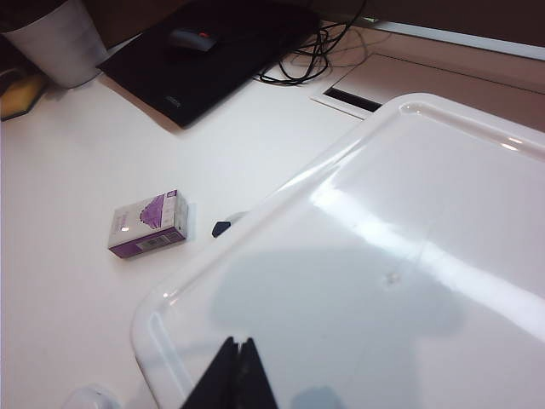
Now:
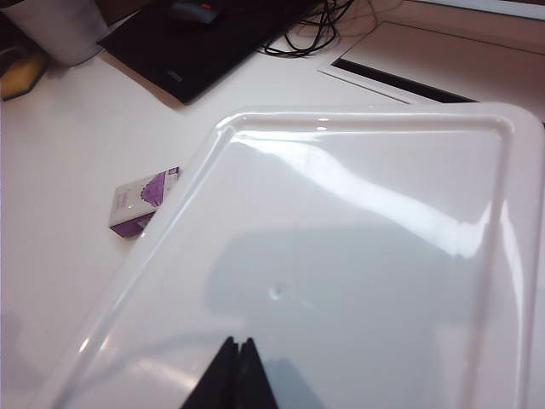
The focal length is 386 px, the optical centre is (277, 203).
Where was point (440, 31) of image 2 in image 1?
[426, 64]
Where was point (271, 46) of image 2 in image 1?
[266, 74]
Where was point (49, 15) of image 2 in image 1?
[50, 39]
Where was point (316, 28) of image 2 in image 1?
[309, 58]
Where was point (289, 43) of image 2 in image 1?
[283, 71]
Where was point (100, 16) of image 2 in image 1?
[100, 41]
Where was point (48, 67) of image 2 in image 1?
[47, 89]
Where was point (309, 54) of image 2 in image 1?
[302, 82]
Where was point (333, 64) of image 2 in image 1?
[325, 93]
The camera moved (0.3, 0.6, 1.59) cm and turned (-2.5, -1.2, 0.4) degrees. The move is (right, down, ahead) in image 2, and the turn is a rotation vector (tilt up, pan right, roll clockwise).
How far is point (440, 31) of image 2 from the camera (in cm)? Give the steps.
Match in image 1: (426, 64)
Lens distortion: small
Without the rotation = (426, 64) rotated by (2.5, 1.2, -0.4) degrees = (437, 42)
Disparity in y = 42 - 31 = 11 px
Pixels from centre = 42 - 203 = -161 px
Depth = (focal length * move down - pixels from centre * move ahead) / disparity = (386 * 0.6 - (-161) * 1.59) / 11 = (231.6 - (-255.99)) / 11 = 487.59 / 11 = 44.3 cm
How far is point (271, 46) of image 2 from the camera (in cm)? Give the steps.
Match in image 1: (266, 74)
Lens distortion: small
Without the rotation = (266, 74) rotated by (2.5, 1.2, -0.4) degrees = (273, 55)
Disparity in y = 55 - 46 = 9 px, too small to triangulate
Depth by eye: about 54.1 cm
